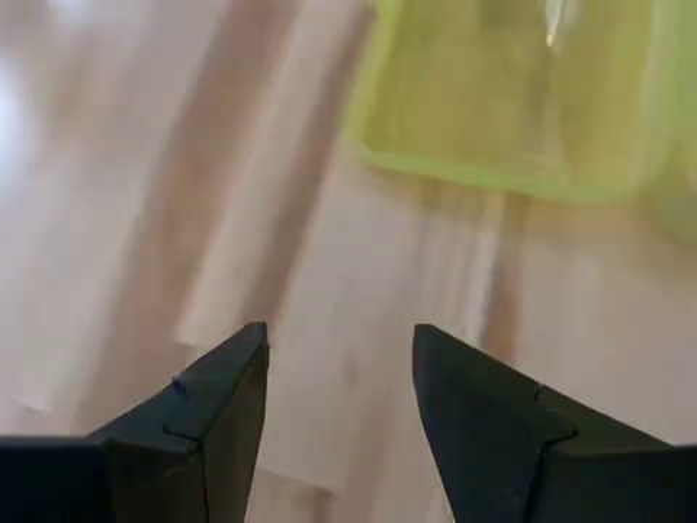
The spot at pixel (x=506, y=96) appears at a camera distance of 254mm.
In the real scene, the spot at pixel (x=610, y=151) and the spot at pixel (x=494, y=327) are separated by 111mm, point to point.
Measured from the camera, the spot at pixel (x=145, y=416) is 61mm away.
The camera's distance to the spot at pixel (x=61, y=294) comes out to 209mm.
